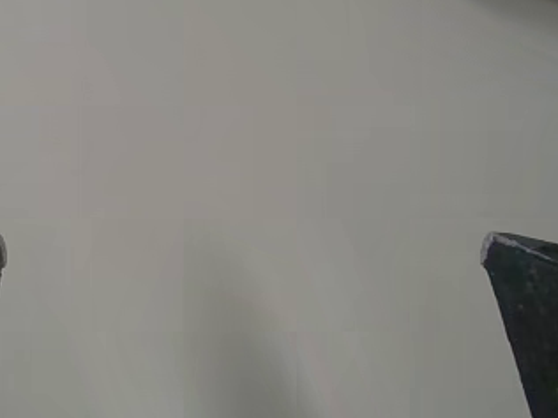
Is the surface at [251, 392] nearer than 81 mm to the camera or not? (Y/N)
N
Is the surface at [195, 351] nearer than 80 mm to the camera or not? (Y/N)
N
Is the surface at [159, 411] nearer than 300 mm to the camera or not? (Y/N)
Y
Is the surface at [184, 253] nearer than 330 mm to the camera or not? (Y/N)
Y
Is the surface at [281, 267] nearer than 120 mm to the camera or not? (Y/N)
N
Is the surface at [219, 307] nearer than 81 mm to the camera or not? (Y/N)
N
